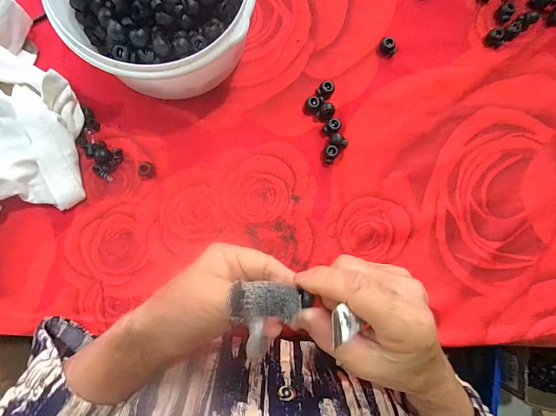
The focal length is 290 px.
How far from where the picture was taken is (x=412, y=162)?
306mm

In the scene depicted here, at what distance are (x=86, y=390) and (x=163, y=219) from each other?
14.5cm

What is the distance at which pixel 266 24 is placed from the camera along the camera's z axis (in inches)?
12.09

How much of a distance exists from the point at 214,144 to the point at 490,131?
290mm

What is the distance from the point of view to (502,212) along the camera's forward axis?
298 millimetres

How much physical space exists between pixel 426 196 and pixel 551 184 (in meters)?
0.129

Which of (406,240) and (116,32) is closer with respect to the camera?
(116,32)

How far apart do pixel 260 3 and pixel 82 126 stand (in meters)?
0.218

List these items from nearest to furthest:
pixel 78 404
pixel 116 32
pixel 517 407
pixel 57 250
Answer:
1. pixel 78 404
2. pixel 116 32
3. pixel 57 250
4. pixel 517 407

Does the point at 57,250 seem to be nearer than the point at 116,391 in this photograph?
No

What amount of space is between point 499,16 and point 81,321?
1.732ft

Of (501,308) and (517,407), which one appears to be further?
(517,407)

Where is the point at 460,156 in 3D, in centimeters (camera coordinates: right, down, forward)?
(19.0, -5.4, 30.7)

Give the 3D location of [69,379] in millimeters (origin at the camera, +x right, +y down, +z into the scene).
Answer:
(-153, 126, 216)

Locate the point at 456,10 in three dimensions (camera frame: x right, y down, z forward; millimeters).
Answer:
(193, -214, 318)

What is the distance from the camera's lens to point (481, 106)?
0.311 meters

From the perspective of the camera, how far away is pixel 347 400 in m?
0.214

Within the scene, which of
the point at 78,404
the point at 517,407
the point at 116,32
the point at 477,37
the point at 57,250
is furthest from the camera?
the point at 517,407

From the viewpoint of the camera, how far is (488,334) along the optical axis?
29.1cm

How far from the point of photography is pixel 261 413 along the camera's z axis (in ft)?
0.651

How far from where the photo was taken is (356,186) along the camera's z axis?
299 millimetres

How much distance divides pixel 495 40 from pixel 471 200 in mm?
174

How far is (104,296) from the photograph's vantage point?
0.277 metres
